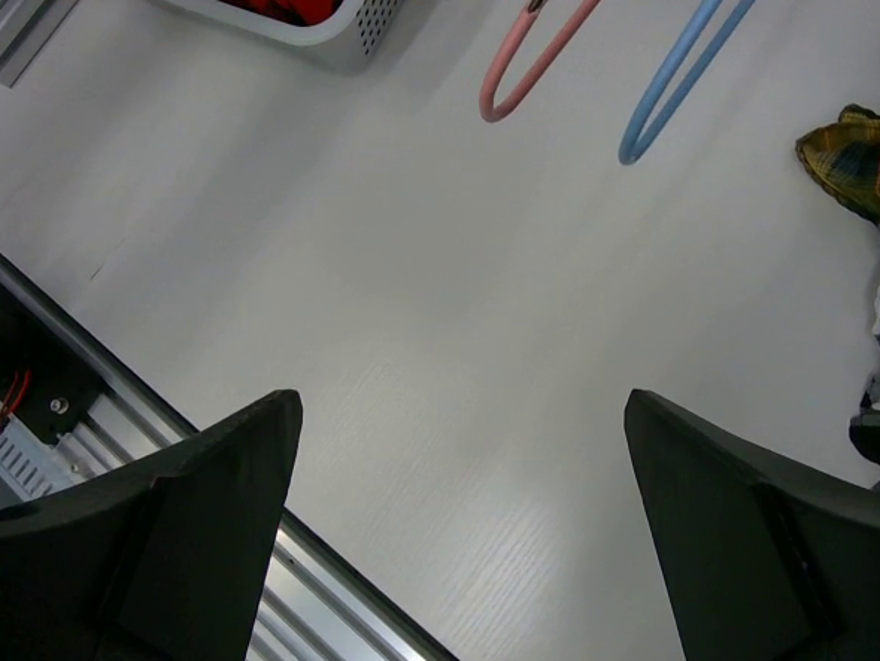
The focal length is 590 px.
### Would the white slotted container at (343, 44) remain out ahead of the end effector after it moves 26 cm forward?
yep

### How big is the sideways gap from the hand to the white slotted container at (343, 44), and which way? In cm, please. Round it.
left: 9 cm

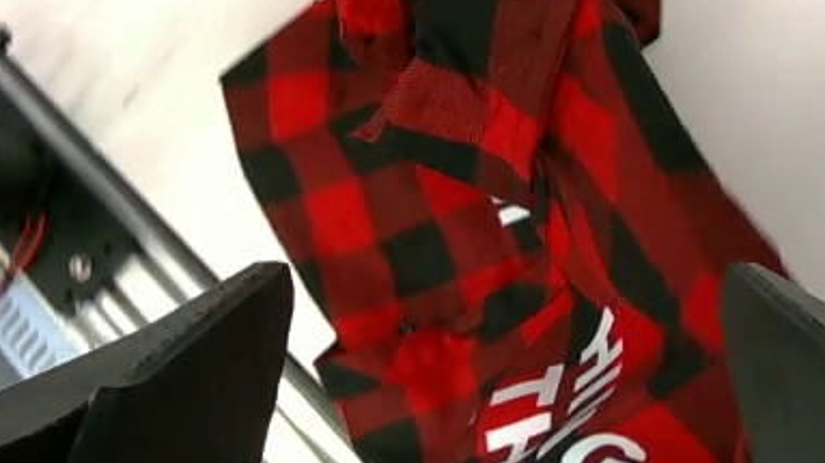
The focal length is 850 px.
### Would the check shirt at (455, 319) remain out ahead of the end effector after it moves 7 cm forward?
yep

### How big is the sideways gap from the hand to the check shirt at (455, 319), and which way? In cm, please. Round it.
left: 3 cm

